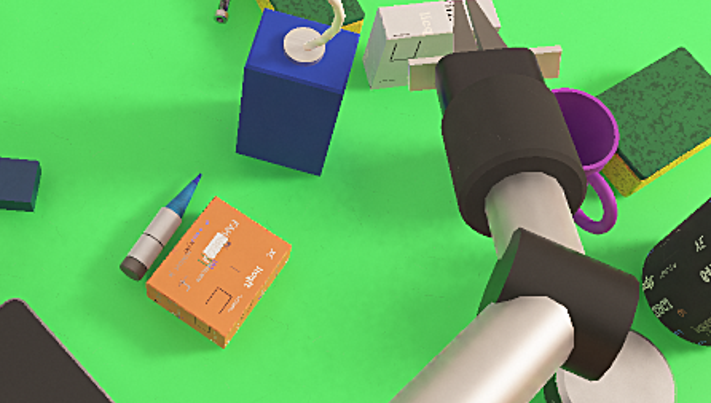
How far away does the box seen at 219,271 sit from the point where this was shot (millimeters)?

663 mm

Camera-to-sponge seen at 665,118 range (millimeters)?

767 mm

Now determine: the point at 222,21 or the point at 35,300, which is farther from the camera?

the point at 222,21

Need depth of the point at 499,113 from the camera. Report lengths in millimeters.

513 mm

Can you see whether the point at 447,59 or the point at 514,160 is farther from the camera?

the point at 447,59

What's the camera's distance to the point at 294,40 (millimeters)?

633 mm

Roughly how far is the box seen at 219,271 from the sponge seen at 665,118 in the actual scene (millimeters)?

370 mm

